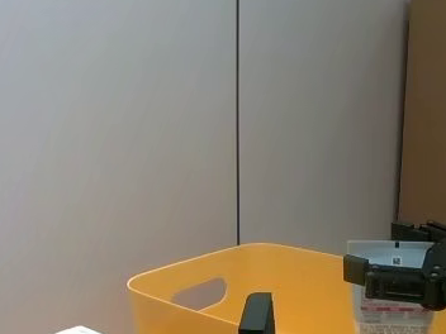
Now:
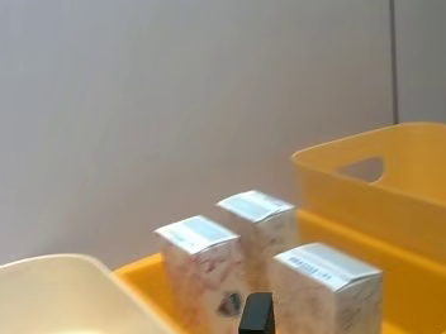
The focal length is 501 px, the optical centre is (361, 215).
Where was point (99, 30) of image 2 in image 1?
out of view
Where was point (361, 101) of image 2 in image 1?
[203, 222]
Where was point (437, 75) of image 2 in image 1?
[279, 196]
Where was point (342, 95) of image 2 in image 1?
[184, 216]
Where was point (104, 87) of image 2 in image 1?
out of view
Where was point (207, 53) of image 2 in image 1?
[33, 173]
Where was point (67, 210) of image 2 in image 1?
out of view
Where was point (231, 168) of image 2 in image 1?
[51, 298]
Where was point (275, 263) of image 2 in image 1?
out of view
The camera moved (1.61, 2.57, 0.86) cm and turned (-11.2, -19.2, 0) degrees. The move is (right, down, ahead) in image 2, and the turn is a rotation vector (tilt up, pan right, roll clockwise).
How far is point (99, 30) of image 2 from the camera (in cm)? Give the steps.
Match in image 1: out of view, so can't triangulate
Depth by eye ~ 37.9 cm
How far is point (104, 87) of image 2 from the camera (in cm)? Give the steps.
Match in image 1: out of view, so can't triangulate
Depth by eye ~ 39.2 cm
